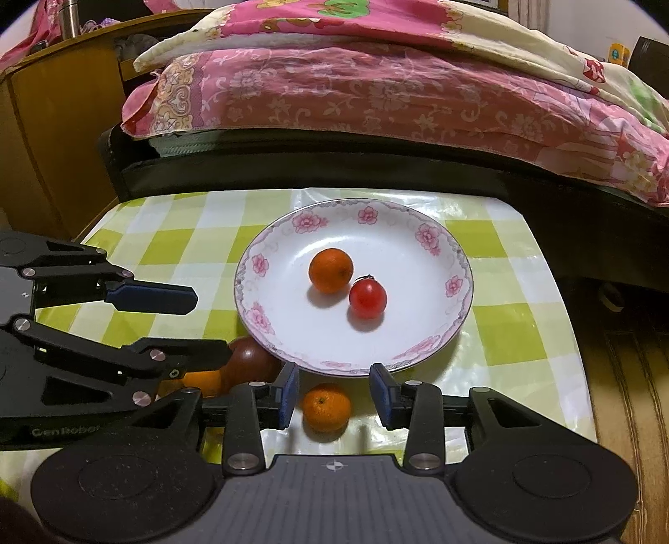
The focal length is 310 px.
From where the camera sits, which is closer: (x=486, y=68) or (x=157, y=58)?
(x=486, y=68)

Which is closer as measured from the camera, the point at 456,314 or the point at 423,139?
the point at 456,314

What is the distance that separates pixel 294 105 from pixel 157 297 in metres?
0.255

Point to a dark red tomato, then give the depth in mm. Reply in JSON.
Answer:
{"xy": [251, 357], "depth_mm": 185}

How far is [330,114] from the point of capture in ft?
0.973

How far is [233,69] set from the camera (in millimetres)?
279

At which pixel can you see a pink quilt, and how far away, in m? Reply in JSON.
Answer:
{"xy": [377, 91], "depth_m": 0.274}

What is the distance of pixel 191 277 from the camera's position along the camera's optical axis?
0.908 feet

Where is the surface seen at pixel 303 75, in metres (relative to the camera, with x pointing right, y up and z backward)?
(-0.036, 0.240, -0.276)

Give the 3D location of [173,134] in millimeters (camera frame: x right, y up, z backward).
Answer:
(-222, 218, -339)

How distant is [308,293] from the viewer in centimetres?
25.1

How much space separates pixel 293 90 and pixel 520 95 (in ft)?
0.822

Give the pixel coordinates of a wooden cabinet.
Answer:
(55, 139)

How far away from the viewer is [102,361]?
9.0cm

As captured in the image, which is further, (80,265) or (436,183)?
(436,183)

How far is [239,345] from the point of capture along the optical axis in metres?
0.191

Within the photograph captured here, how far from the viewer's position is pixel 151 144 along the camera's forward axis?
1.202 feet

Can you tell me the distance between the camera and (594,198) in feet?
0.943

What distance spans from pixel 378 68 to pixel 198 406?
34.1 centimetres

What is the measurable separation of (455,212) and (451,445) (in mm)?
238
